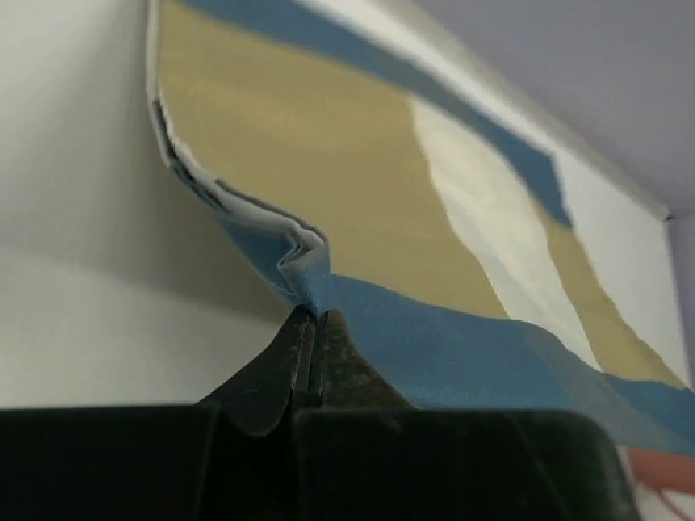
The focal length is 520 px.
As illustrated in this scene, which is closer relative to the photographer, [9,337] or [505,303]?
[9,337]

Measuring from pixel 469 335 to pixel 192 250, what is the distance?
0.197 m

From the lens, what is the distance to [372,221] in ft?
1.153

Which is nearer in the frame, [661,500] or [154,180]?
[154,180]

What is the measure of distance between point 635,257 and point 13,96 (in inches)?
28.40

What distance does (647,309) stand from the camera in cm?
68.3

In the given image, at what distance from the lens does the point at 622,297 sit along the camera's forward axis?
642 millimetres

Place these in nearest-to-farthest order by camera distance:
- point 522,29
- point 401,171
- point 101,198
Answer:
point 101,198, point 401,171, point 522,29

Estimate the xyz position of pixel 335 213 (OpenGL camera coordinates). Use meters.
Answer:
(-0.008, 0.030, -0.332)

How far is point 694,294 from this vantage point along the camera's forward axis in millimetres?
808

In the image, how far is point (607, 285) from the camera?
0.625 m

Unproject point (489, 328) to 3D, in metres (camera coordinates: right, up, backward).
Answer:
(0.105, -0.051, -0.383)

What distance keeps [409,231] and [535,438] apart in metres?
0.344

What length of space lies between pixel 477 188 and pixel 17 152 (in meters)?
0.356

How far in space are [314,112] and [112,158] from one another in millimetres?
140

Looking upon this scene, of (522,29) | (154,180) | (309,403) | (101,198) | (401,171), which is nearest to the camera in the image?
(309,403)

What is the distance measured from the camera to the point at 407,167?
407mm

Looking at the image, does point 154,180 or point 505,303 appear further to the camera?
point 505,303

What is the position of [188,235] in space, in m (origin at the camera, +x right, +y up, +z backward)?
(-0.094, 0.015, -0.303)

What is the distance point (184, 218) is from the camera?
0.305 metres

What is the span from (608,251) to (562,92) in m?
0.208

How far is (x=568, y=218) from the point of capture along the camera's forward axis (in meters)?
0.587

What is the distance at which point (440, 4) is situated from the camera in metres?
0.525
